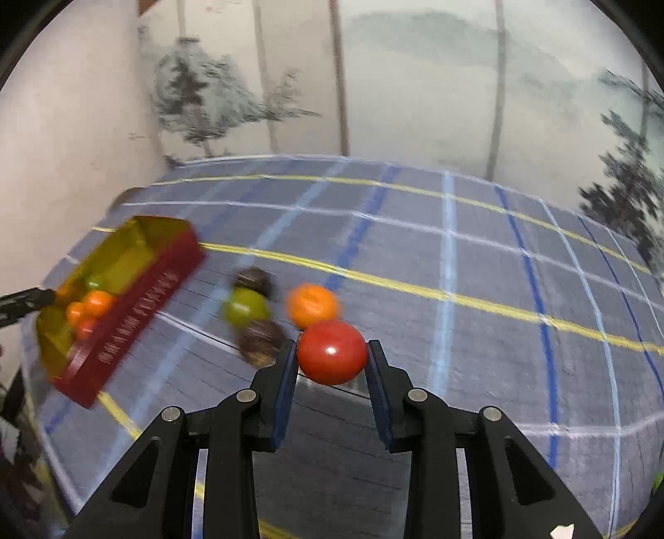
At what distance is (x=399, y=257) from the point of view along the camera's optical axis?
0.256m

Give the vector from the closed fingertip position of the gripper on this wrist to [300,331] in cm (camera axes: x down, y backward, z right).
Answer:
(0.3, -7.0, -2.4)

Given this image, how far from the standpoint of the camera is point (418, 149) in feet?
2.307

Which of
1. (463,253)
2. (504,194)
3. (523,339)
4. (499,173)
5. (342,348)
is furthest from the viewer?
(499,173)

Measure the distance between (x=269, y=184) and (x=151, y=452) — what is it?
43.9cm

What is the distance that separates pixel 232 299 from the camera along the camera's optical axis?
0.186 m

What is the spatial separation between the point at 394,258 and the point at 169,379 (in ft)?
0.790

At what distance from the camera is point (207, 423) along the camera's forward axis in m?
0.068

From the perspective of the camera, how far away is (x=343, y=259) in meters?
0.259

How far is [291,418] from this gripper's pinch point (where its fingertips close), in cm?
6.3

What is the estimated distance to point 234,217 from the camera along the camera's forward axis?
34.7cm

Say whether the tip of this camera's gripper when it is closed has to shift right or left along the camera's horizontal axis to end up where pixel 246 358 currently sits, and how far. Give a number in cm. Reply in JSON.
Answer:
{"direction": "left", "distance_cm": 5.9}

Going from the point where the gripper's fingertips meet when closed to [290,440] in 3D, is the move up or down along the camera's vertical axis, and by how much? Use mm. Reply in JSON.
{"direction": "down", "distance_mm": 65}

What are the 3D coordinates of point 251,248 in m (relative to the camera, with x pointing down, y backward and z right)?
(-0.039, -0.286, -0.090)

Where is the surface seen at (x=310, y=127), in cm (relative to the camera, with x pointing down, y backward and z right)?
(-59.9, -86.1, -7.5)

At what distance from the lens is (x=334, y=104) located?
0.714 meters

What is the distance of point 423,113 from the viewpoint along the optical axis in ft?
2.005

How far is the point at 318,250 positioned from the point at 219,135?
4.355ft

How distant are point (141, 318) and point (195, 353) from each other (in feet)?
0.261

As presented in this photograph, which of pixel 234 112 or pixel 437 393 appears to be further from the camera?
pixel 234 112

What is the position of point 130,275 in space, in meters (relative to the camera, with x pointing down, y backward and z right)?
(-0.008, -0.273, -0.275)

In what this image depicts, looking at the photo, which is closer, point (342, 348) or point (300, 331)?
point (342, 348)

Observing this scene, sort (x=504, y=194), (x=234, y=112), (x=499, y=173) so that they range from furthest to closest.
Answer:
(x=234, y=112) > (x=499, y=173) > (x=504, y=194)

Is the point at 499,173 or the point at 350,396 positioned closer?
the point at 350,396

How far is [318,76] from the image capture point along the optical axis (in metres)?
0.673

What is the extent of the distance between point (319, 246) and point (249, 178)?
0.290 metres

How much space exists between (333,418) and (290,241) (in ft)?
0.657
